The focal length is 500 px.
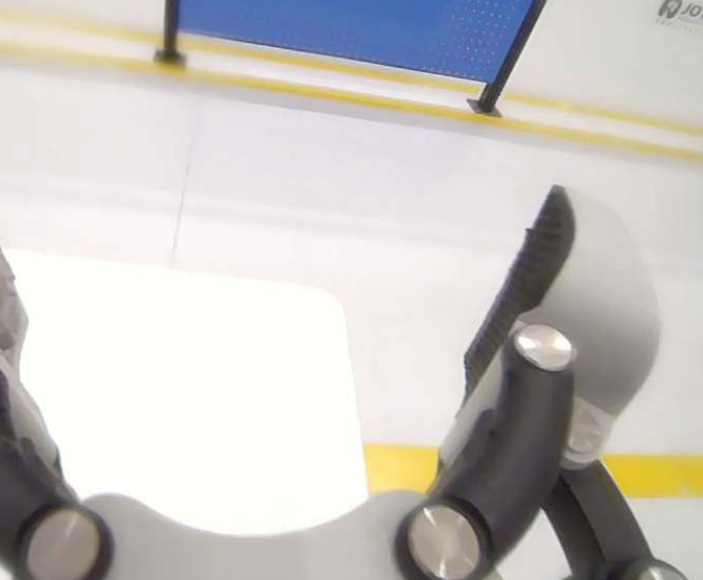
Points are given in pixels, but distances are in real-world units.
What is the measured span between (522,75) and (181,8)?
1528 millimetres

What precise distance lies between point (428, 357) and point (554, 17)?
5.369ft

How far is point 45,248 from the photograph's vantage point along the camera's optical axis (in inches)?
46.62

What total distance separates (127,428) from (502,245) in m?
1.470

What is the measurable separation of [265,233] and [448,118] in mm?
1083

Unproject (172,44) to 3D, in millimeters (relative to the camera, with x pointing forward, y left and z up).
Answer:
(1856, 725, 1001)

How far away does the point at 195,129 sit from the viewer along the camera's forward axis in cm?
161.7

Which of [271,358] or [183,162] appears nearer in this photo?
[271,358]

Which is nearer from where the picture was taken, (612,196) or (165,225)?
(165,225)

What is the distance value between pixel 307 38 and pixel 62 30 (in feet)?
3.349

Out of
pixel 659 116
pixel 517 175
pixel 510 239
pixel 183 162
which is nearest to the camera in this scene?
pixel 183 162

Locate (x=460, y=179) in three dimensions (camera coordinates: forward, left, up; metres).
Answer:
(1.834, -0.386, 0.399)

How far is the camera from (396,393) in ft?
4.017

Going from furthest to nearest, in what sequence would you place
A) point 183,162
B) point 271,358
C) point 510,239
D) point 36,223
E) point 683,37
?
1. point 683,37
2. point 510,239
3. point 183,162
4. point 36,223
5. point 271,358

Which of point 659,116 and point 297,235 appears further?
point 659,116

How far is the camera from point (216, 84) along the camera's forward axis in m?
1.813

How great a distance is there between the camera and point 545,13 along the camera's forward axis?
2040 millimetres

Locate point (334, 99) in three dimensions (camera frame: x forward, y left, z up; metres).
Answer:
(1.941, 0.062, 0.759)

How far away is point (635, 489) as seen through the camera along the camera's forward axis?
1.222 metres

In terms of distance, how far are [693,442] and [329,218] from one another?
3.496 ft

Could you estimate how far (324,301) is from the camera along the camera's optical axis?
1.642ft

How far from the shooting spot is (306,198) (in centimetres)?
155.5

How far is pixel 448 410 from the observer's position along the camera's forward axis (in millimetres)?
1234
